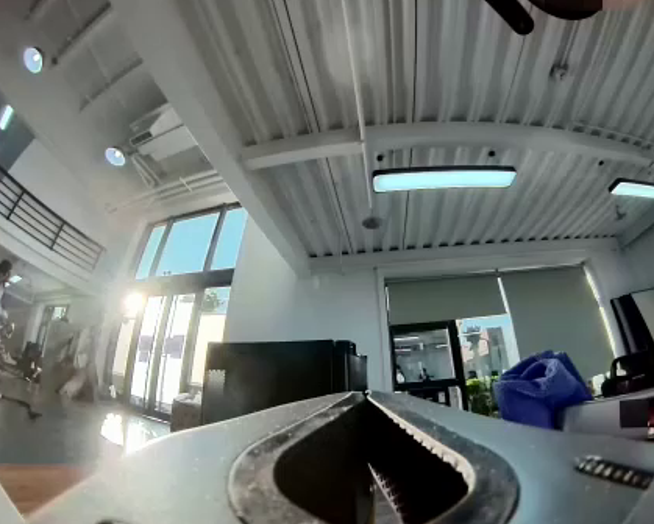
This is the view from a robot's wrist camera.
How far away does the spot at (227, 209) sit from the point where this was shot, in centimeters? 538.7 cm, roughly.
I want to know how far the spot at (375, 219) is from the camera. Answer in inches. The depth is 85.7 in.
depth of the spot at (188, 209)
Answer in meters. I'd say 5.581 m.
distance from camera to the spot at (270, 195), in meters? Around 2.376 m.
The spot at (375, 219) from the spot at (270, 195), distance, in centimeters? My estimate is 107.2 cm.
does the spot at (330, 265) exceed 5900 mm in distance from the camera No.
